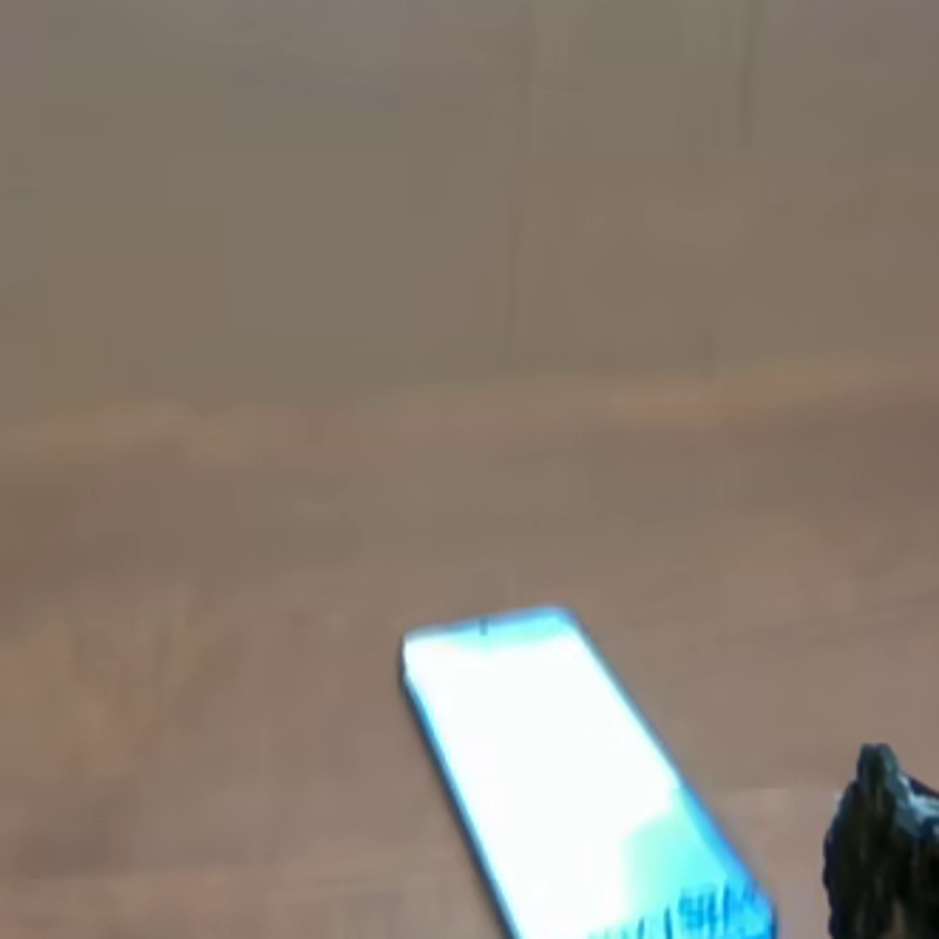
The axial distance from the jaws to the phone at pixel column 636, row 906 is 11.7 centimetres.
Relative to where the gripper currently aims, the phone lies 6.8 centimetres right and 15.8 centimetres down.
